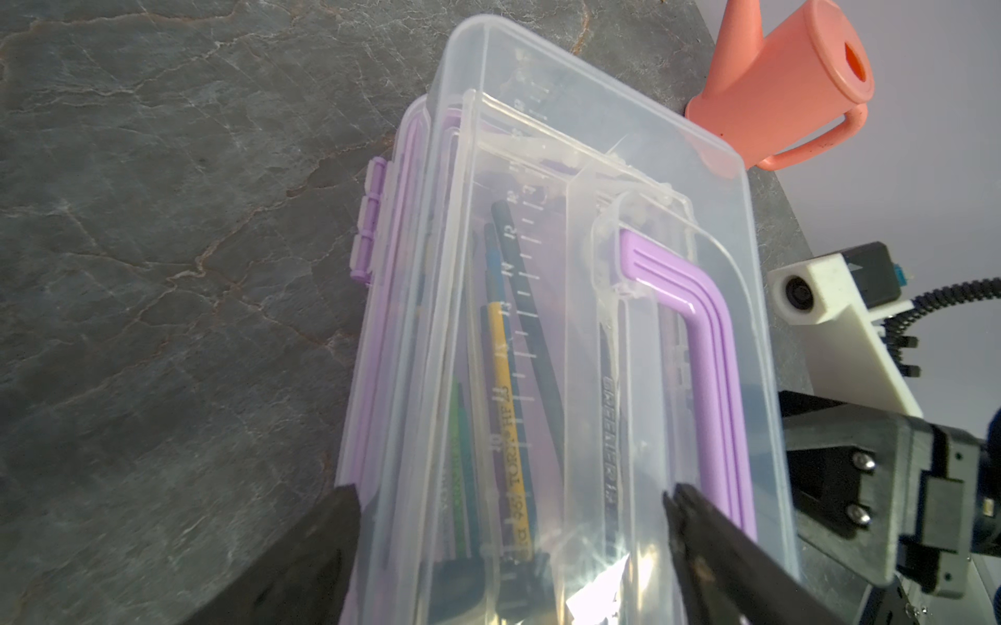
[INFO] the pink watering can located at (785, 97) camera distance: 30.3 cm
